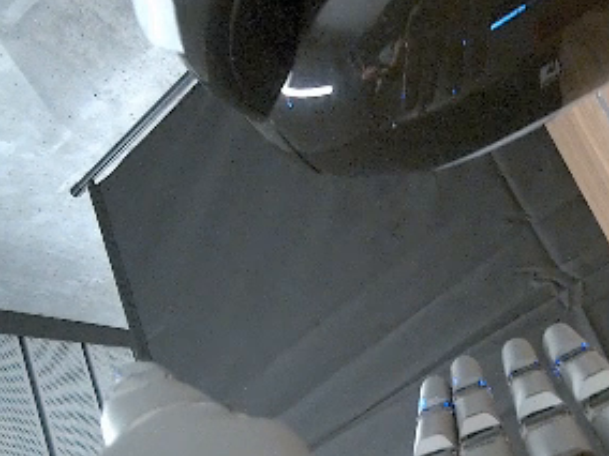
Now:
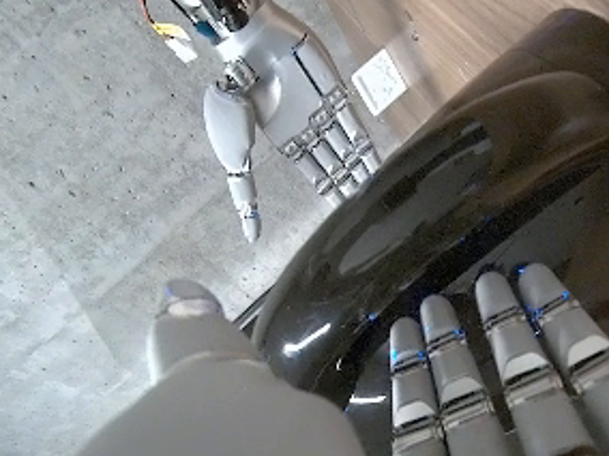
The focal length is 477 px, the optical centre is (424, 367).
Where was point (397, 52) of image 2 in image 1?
out of view
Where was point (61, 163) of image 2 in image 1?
out of view
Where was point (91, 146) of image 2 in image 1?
out of view
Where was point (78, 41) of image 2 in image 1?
out of view
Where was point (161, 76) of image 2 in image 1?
out of view
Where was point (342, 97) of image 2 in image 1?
out of view
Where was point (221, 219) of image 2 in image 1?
out of view
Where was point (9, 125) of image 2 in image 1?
out of view
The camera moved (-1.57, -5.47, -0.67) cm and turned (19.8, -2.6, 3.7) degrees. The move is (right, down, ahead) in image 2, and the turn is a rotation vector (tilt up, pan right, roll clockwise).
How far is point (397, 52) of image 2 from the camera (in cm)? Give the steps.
In image 1: out of view, so can't triangulate
Depth by eye ≈ 57.1 cm
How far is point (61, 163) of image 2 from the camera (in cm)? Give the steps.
In image 1: out of view, so can't triangulate
Depth by eye ≈ 82.1 cm
